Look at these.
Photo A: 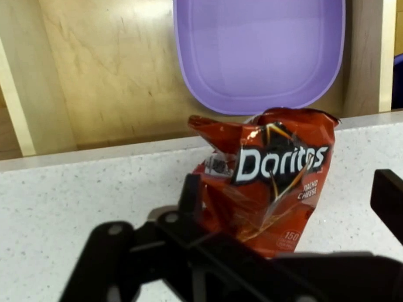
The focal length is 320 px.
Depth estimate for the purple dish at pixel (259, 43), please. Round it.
Roughly 37 cm
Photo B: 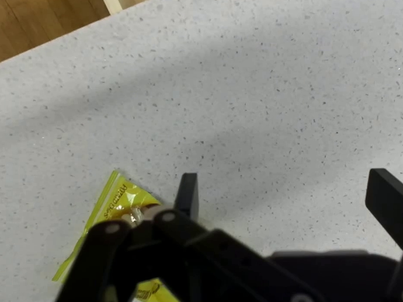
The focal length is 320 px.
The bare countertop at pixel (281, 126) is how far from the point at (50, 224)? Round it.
Roughly 23 cm
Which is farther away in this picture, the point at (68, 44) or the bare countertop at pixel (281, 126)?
The bare countertop at pixel (281, 126)
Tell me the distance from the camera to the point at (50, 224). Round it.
Roughly 30 cm
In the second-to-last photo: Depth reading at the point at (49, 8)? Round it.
Roughly 37 cm
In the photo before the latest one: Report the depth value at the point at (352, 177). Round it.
Roughly 27 cm
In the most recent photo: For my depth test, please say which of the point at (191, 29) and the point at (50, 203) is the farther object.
The point at (50, 203)
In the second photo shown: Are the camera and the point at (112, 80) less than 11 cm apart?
No
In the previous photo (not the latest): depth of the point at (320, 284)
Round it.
Roughly 8 cm
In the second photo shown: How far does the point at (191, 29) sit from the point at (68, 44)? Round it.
Roughly 9 cm
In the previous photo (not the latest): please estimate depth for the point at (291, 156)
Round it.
Roughly 18 cm
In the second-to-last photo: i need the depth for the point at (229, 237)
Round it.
Roughly 10 cm
